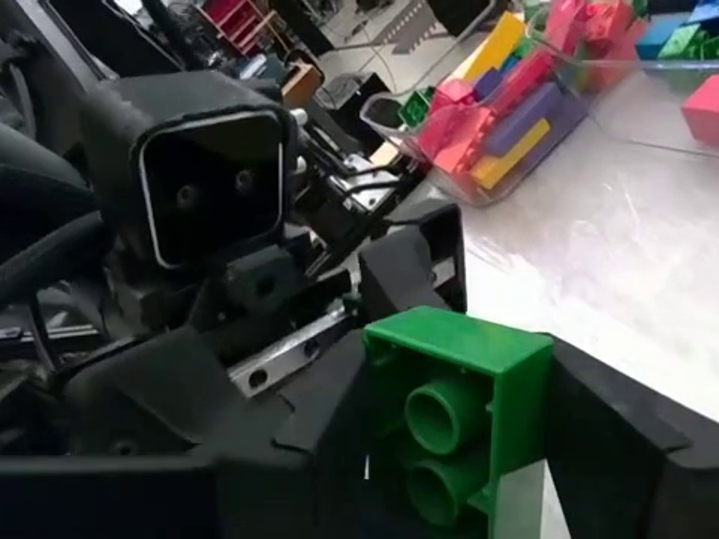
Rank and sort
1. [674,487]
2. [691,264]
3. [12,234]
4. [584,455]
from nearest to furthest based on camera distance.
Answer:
[674,487], [584,455], [12,234], [691,264]

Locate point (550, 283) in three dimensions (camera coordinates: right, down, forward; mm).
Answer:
(138, 10, 335)

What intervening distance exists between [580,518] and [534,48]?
0.444m

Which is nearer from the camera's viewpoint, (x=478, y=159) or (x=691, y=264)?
(x=691, y=264)

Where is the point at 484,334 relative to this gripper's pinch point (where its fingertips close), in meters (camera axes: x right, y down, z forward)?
(0.004, -0.006, -0.013)

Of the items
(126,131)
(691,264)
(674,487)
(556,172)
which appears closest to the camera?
(674,487)

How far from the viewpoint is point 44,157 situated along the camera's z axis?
0.176 m

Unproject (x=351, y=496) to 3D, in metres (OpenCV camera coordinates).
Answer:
(-0.001, 0.036, 0.077)

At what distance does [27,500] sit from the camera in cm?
3.7

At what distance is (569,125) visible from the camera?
424 mm

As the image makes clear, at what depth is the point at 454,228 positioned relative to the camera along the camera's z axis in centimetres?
19.5

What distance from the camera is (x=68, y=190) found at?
177 mm

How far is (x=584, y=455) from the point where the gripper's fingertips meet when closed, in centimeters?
3.7

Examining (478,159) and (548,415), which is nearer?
(548,415)

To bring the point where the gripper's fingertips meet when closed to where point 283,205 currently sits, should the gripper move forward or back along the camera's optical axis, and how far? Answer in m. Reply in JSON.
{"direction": "forward", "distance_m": 0.052}

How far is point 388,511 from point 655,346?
0.725 ft

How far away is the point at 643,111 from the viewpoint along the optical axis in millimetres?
372

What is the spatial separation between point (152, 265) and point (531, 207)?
0.336 metres

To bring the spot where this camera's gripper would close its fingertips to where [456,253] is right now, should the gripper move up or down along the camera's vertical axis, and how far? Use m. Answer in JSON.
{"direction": "up", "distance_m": 0.025}

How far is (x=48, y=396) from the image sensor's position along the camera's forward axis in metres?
0.118

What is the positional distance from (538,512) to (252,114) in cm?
12.3

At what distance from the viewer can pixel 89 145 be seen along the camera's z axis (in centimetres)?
14.1

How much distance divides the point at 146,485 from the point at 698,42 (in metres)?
0.445

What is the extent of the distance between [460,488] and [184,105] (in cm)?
11.6

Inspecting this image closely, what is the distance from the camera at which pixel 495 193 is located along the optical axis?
43.5 cm

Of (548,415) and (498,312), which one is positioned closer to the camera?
(548,415)

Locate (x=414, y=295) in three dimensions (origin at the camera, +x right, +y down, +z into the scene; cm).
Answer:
(1.7, 0.8, 14.7)
